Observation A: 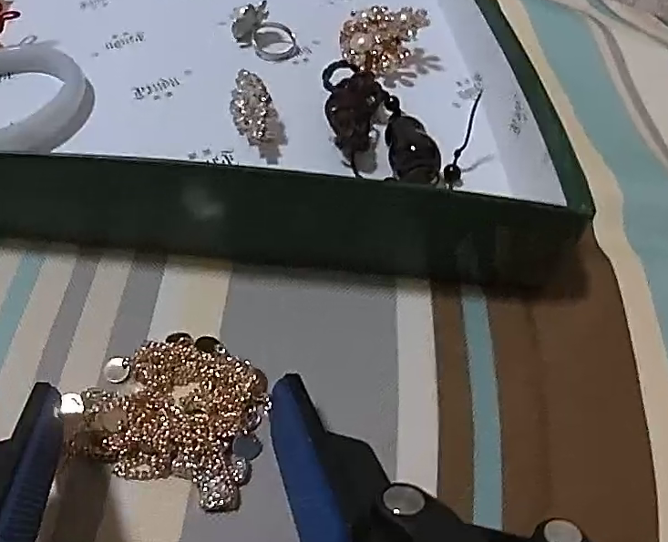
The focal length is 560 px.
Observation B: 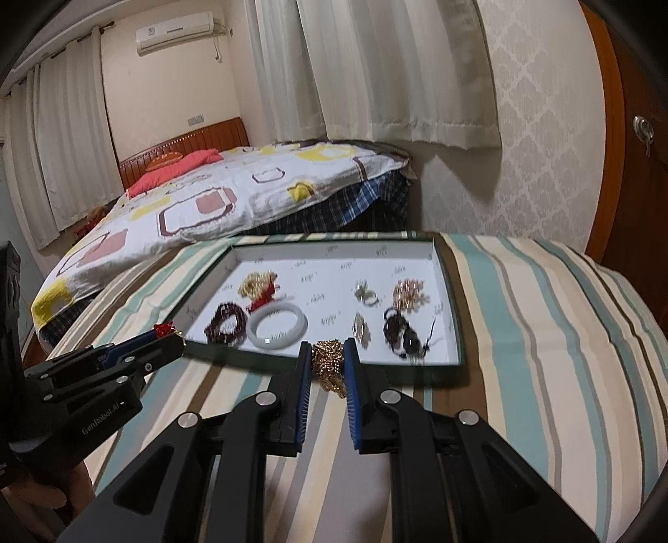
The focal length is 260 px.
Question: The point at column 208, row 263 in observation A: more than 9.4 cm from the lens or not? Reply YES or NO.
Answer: YES

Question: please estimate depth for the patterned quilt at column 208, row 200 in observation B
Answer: 73.0 cm

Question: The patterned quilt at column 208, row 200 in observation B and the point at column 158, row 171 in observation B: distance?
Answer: 159.9 cm

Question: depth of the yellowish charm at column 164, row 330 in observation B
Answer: 16.6 cm

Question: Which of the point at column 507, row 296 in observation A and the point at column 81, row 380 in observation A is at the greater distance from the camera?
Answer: the point at column 507, row 296 in observation A

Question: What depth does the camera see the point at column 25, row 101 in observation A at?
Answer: 18.2 cm

